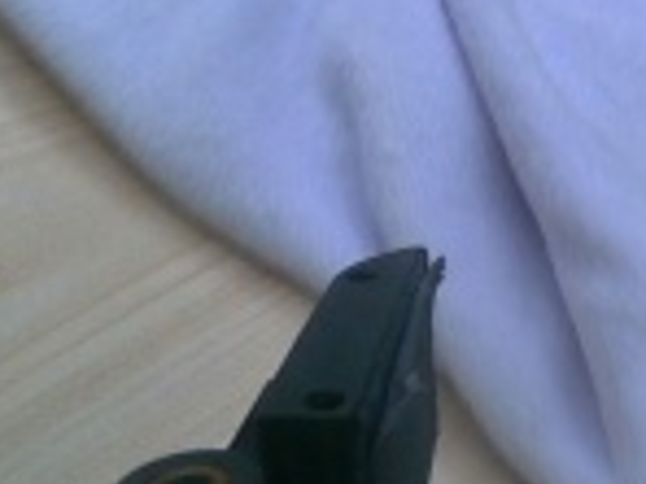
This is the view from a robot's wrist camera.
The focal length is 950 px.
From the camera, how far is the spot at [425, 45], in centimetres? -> 21.6 centimetres.
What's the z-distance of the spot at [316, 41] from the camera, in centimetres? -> 22.0 centimetres.
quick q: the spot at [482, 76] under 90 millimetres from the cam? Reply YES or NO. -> NO.
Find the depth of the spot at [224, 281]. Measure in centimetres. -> 20.5 centimetres.
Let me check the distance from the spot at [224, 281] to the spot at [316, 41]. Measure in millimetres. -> 59 millimetres.
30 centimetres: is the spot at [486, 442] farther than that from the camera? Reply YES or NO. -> NO.
